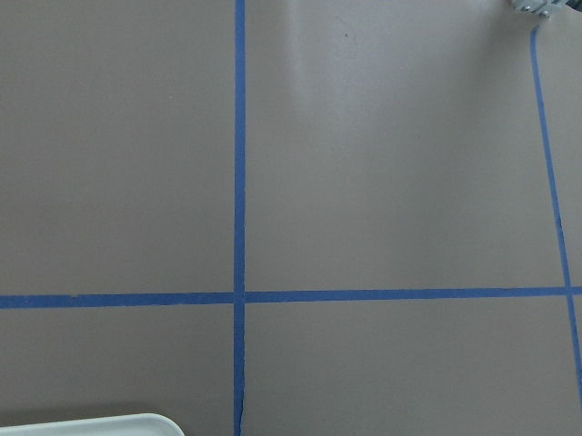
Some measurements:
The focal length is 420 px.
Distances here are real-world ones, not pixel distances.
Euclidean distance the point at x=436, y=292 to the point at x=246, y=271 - 20.6 centimetres
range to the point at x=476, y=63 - 52.5 centimetres
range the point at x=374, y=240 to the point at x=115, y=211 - 24.7 centimetres
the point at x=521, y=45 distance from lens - 55.7 centimetres
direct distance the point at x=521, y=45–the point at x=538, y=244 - 26.6 centimetres
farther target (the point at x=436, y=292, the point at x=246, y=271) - the point at x=436, y=292
